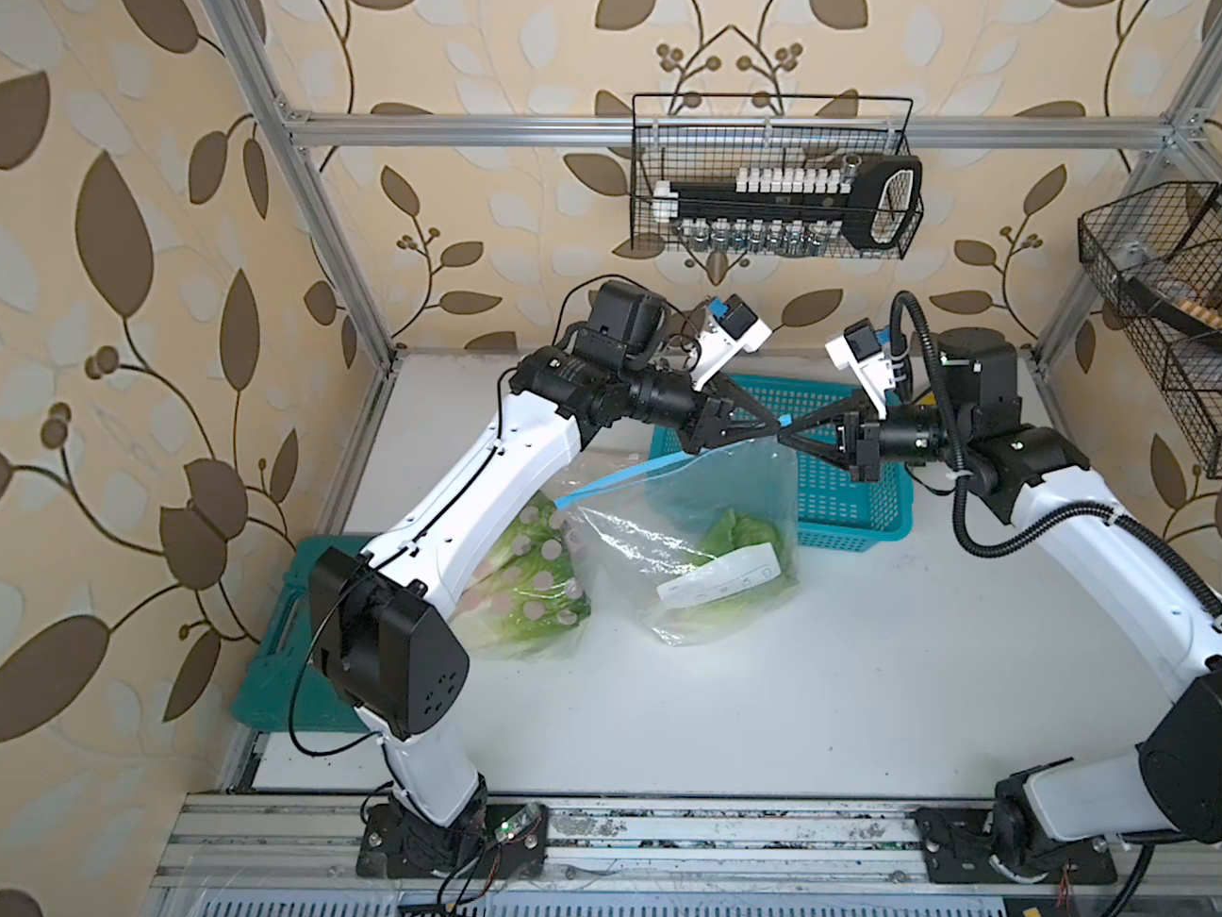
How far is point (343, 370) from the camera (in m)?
1.172
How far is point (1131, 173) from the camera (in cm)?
99.4
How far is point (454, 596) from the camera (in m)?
0.486
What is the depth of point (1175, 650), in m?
0.451
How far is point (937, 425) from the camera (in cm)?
65.8
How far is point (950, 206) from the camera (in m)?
1.037
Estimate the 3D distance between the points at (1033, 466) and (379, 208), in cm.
95.1
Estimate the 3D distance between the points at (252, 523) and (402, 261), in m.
0.461
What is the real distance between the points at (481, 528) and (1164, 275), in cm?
88.5
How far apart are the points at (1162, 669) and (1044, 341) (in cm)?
88.6
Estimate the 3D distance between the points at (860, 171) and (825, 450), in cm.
34.6
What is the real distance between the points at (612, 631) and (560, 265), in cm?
58.1
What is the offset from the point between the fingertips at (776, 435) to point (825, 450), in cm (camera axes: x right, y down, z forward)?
4.9, 1.5, -0.7
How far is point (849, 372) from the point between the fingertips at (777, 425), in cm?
9.4
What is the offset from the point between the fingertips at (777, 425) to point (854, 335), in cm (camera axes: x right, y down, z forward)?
6.3, -8.4, -6.0
